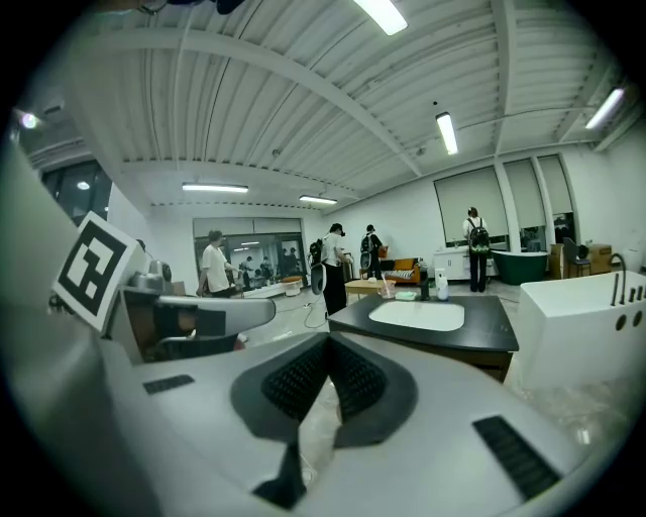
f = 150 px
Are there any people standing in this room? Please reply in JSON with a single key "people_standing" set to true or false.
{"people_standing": true}
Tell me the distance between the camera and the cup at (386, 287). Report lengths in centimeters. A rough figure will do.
96cm
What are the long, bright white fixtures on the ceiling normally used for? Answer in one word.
Lighting
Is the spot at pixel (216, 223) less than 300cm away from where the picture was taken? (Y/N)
N
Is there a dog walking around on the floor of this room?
No, there is no dog to be seen on the floor.
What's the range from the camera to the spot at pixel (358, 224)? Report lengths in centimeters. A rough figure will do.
513cm
